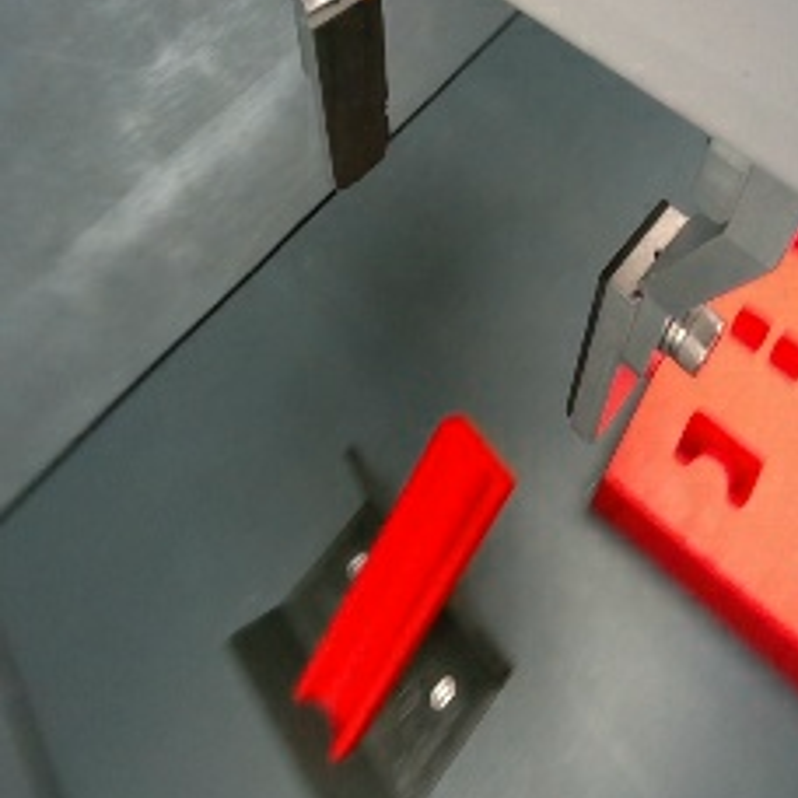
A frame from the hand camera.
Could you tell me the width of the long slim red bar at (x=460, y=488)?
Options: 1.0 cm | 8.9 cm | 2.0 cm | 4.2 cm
4.2 cm
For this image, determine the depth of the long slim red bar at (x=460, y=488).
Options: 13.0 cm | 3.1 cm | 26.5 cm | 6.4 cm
26.5 cm
